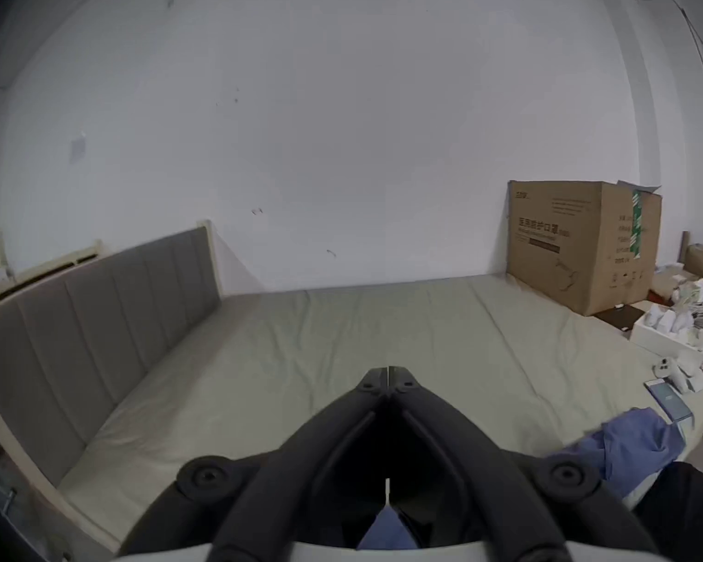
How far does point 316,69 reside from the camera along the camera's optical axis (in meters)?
0.95

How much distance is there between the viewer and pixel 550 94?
0.92 metres

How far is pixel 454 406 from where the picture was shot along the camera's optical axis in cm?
48.0

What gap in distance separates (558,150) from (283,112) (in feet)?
4.91

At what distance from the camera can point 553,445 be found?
315 millimetres

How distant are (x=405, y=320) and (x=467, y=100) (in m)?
1.09

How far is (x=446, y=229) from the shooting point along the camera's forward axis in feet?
3.93

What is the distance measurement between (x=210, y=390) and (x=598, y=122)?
2343 mm

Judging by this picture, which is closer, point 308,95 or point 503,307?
point 503,307

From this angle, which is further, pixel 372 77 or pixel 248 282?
pixel 248 282

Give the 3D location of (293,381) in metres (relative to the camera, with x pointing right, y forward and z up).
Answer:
(-0.147, 0.616, -0.248)

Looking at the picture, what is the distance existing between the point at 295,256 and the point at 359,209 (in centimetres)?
36.8

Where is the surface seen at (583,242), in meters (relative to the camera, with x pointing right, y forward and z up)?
(0.830, 0.686, 0.124)

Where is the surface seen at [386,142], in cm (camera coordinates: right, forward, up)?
(14.7, 106.9, 62.6)

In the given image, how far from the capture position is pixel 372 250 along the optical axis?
48.12 inches

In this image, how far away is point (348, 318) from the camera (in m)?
0.93

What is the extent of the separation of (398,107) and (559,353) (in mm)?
1171

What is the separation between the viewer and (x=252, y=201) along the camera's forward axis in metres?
1.14

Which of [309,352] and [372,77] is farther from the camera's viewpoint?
[372,77]

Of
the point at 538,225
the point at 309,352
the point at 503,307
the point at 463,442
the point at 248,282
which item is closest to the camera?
the point at 463,442

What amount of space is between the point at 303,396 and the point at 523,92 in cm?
166.4

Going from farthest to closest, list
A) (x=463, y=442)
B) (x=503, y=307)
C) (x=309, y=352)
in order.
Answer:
(x=503, y=307), (x=309, y=352), (x=463, y=442)

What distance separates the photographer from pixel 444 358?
645 mm
